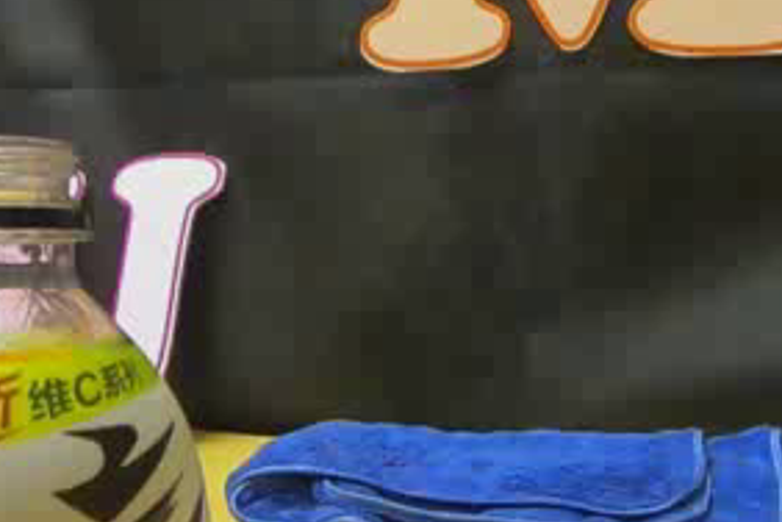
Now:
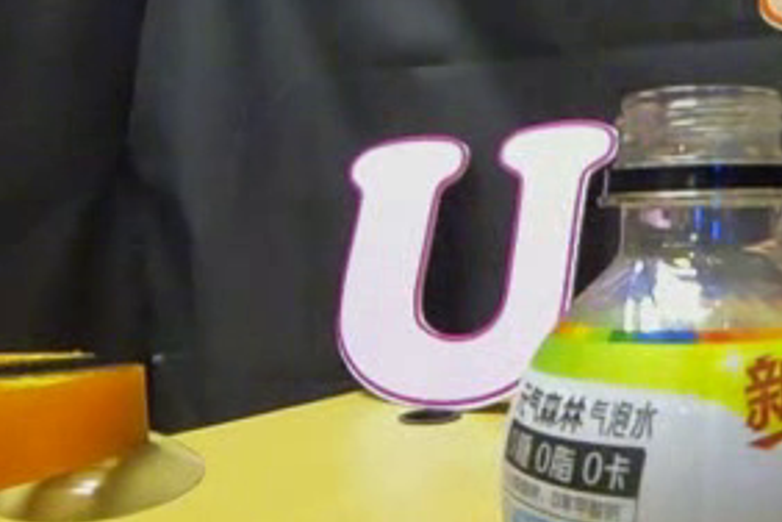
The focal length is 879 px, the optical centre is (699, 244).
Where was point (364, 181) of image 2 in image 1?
out of view
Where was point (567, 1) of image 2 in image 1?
[189, 30]
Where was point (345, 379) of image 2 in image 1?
out of view
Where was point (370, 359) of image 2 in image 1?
out of view
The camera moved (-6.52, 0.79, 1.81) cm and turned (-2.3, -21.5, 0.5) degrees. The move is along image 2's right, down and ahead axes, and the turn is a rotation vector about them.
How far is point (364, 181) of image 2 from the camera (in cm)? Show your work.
In image 1: out of view, so can't triangulate
Depth by eye ≈ 83.3 cm
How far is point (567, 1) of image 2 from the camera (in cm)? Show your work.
In image 1: (189, 30)
Lens distortion: too large to triangulate
Depth by eye ≈ 76.4 cm
